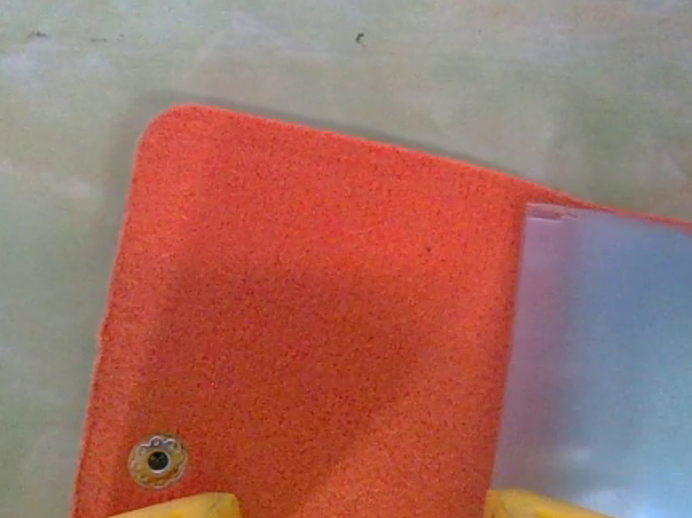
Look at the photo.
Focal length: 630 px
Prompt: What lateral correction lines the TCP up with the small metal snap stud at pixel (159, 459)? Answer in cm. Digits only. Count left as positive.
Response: +2.8

